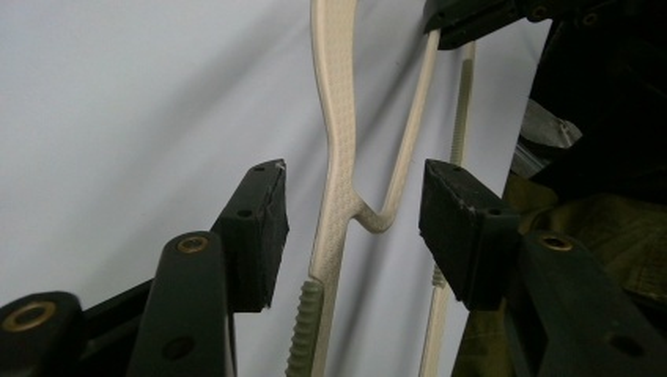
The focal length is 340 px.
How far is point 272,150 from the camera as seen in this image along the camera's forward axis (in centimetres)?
19.5

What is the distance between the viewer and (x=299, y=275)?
6.94 inches

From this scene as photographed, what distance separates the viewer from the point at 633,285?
0.720ft

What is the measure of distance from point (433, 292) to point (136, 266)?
152 mm

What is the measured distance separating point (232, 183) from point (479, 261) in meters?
0.135

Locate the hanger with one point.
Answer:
[339, 195]

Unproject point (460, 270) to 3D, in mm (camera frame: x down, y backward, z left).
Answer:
(20, -84, -31)

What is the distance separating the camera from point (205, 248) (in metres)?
0.072

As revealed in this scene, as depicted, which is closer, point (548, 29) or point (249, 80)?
point (249, 80)

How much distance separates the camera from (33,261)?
0.137m

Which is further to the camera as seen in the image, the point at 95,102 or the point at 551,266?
the point at 95,102

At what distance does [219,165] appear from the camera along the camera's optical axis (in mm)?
180

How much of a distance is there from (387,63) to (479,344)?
0.675ft

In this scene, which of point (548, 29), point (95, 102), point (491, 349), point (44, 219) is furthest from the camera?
point (548, 29)

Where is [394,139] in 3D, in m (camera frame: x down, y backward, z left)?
(-0.034, -0.234, -0.041)

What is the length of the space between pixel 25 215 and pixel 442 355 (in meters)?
0.214

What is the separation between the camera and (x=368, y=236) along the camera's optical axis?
0.200 m

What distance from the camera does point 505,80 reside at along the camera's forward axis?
1.026ft
